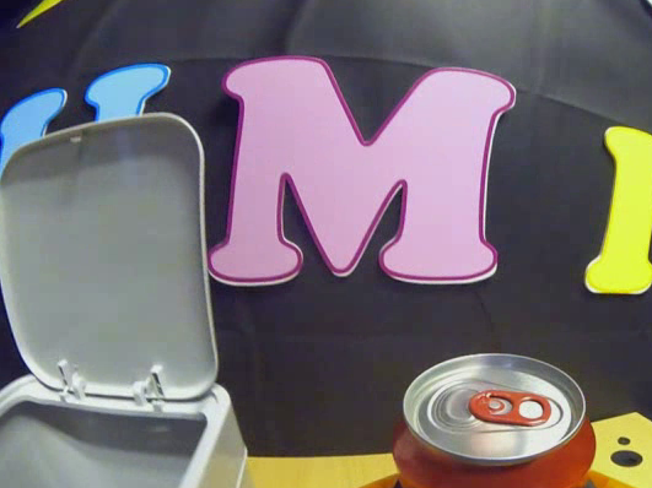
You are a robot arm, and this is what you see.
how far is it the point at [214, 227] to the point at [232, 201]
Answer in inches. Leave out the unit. 1.6
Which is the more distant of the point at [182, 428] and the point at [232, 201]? point at [232, 201]
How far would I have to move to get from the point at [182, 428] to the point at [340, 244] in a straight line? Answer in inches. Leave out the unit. 11.7
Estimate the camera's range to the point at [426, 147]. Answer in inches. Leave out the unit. 17.8
